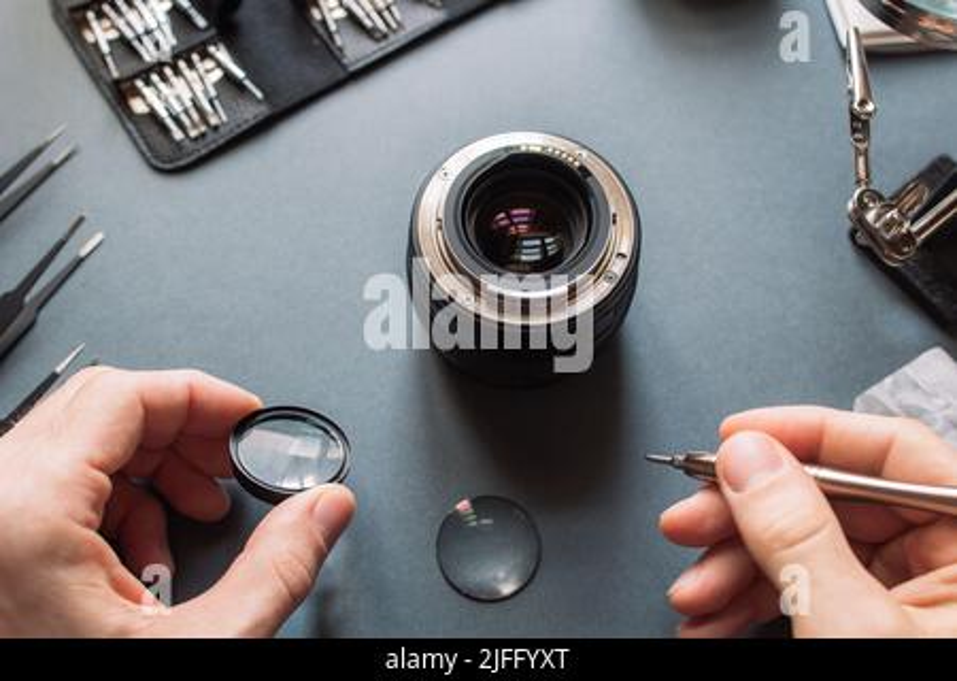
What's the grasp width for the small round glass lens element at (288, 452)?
3.7 cm.
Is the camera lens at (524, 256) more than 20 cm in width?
No.
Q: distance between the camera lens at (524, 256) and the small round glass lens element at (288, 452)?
9.8 cm.
